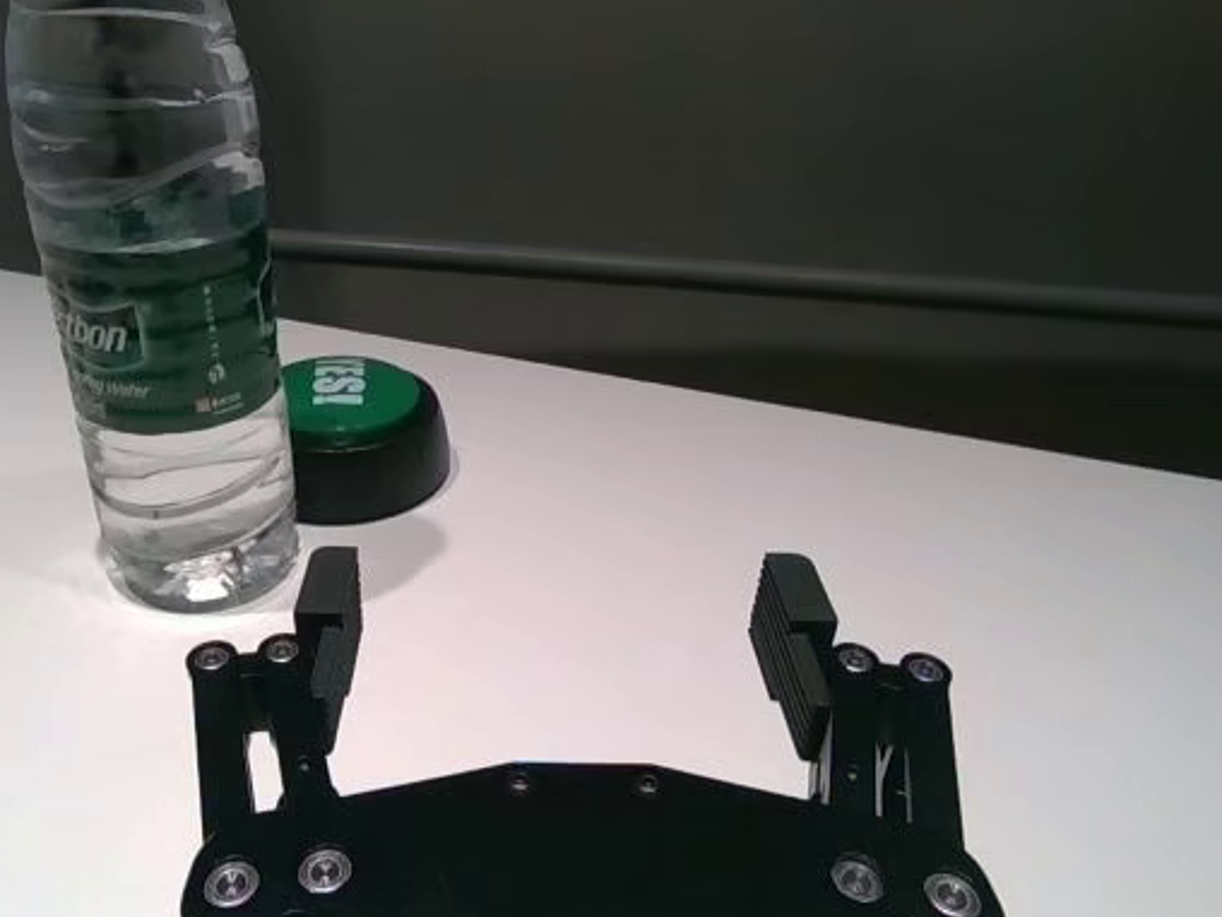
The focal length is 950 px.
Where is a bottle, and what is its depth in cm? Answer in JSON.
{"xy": [123, 63], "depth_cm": 22.3}
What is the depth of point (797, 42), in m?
0.80
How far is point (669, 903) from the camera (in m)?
0.10
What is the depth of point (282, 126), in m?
0.90
